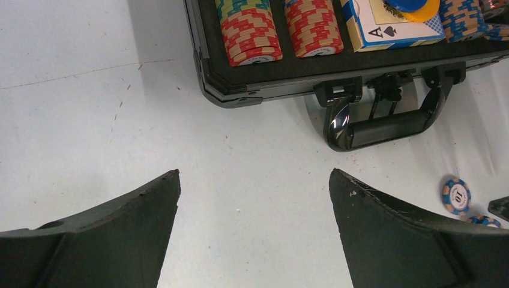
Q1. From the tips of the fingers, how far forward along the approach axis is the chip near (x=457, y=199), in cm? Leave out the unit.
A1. 5.3

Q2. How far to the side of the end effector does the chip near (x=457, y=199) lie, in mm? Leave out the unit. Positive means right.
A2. 224

